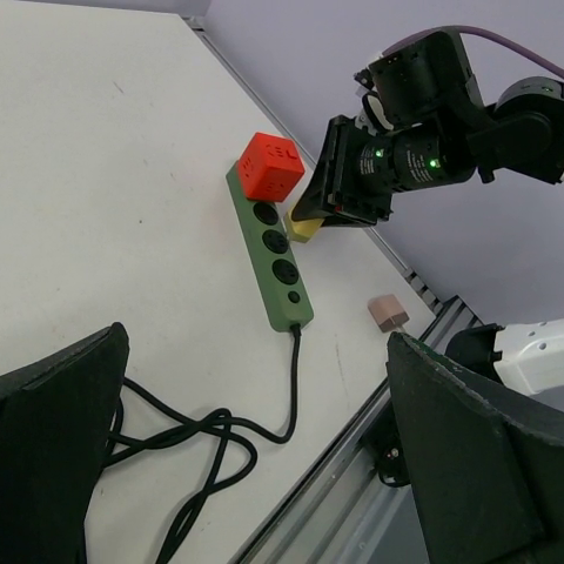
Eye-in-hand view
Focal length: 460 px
**Along the viewing direction, how far away is the red cube socket?**
0.549 m.

